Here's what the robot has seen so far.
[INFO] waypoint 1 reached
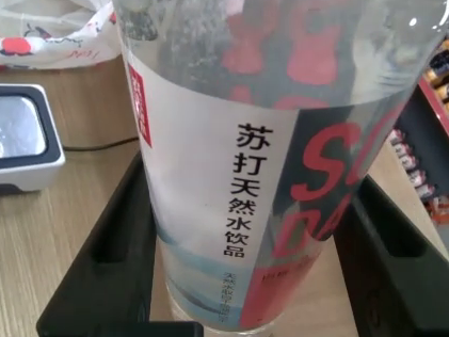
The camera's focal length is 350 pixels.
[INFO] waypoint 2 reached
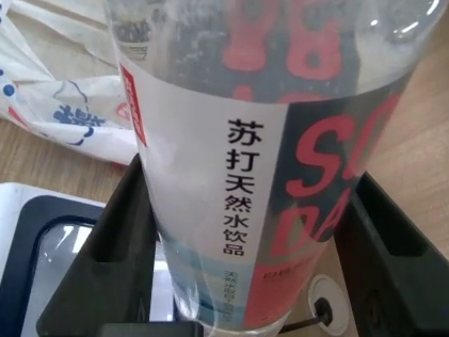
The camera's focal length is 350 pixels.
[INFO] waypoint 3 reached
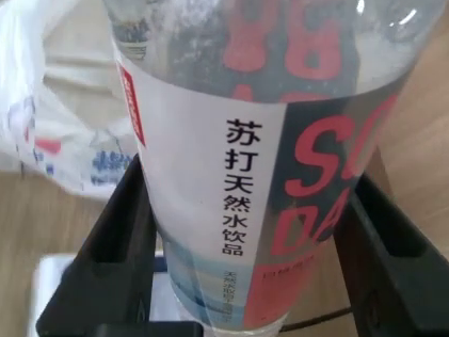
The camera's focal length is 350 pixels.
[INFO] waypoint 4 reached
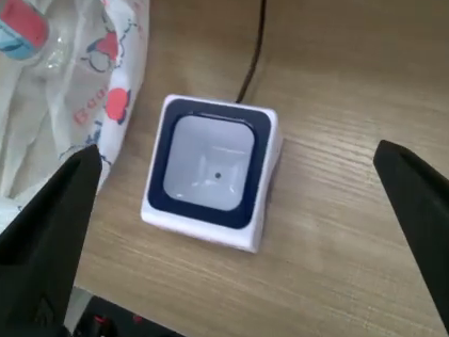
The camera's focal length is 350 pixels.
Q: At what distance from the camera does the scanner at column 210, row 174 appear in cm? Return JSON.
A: {"estimate_cm": 26.8}
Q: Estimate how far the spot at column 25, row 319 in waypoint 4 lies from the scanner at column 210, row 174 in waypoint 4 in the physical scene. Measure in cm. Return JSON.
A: {"estimate_cm": 20.5}
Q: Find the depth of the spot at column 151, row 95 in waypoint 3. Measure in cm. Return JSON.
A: {"estimate_cm": 6.1}
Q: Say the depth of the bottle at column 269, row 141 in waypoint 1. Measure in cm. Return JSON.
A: {"estimate_cm": 6.0}
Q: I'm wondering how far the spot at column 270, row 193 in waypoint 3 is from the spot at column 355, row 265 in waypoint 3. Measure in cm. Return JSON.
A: {"estimate_cm": 4.1}
